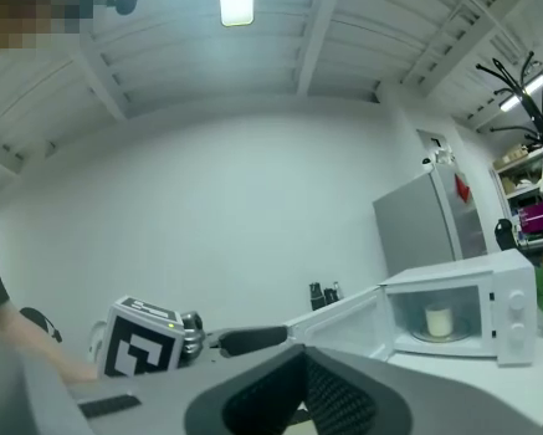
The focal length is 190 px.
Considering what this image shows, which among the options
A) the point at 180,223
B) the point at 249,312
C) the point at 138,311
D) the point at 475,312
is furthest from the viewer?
the point at 180,223

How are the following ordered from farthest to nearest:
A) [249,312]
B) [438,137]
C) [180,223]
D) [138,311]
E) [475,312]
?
1. [438,137]
2. [180,223]
3. [249,312]
4. [475,312]
5. [138,311]

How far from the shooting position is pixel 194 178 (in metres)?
1.349

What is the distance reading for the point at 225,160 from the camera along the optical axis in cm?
139.9

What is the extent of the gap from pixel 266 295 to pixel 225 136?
1.230 meters

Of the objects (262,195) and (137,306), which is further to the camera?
(262,195)

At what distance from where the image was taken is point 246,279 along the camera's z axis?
44.55 inches

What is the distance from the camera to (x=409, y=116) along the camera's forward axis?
1.466 meters

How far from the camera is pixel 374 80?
66.50 inches

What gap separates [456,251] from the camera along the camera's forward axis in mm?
654

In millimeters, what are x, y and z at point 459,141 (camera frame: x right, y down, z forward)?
(2075, -994, 1470)

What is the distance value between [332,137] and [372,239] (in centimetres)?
92.3

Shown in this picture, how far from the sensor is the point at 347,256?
3.901 feet

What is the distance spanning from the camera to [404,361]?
0.367 metres

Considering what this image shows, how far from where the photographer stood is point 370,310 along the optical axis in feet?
1.496

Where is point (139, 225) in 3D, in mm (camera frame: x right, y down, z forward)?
(-928, 31, 1229)

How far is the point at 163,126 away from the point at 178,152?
1.213 feet

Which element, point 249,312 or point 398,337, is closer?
point 398,337

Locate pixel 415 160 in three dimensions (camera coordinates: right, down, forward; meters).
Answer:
(1.282, -0.570, 1.398)

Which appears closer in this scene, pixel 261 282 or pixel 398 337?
pixel 398 337

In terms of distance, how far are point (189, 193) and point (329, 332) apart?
125.4cm

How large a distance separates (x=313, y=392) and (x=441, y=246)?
1.107 meters

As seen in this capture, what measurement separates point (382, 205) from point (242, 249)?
99.4 cm
